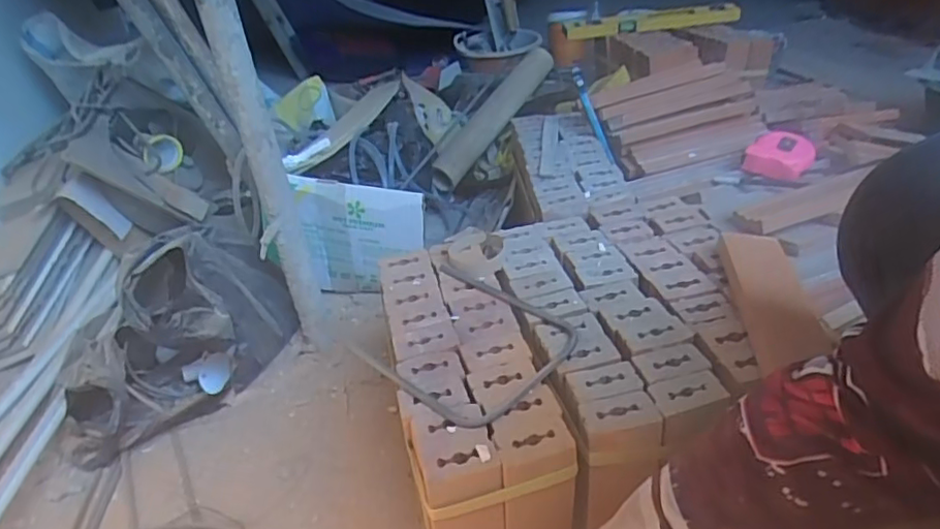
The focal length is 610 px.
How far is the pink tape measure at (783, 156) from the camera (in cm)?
92.5
